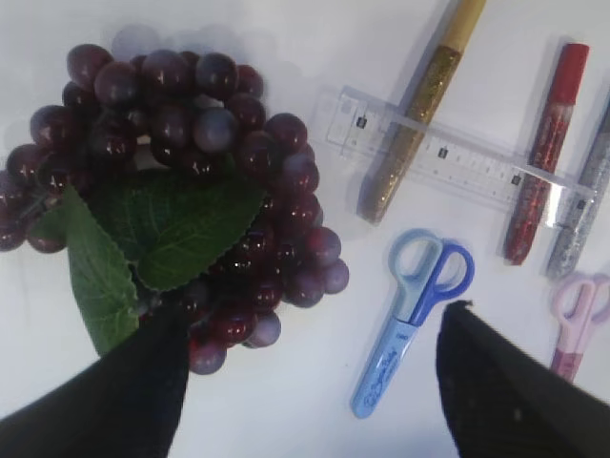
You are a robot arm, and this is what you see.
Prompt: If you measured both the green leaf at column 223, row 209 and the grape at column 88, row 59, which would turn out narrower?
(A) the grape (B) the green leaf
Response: A

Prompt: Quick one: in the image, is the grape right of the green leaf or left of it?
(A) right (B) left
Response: B

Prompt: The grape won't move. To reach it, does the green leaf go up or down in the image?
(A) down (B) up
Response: B

